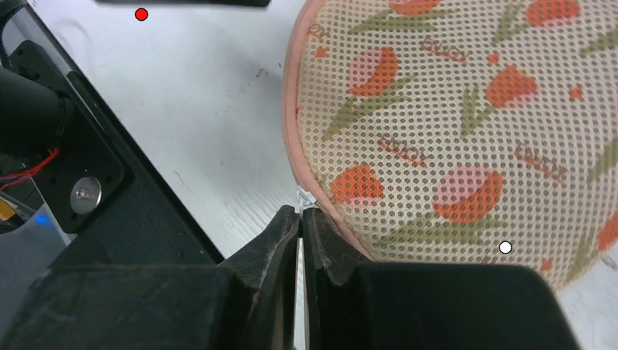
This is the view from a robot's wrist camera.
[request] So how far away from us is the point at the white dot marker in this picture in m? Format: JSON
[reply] {"value_m": 0.126}
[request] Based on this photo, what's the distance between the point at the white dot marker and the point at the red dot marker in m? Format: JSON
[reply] {"value_m": 0.328}
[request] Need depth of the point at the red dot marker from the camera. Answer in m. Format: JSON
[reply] {"value_m": 0.283}
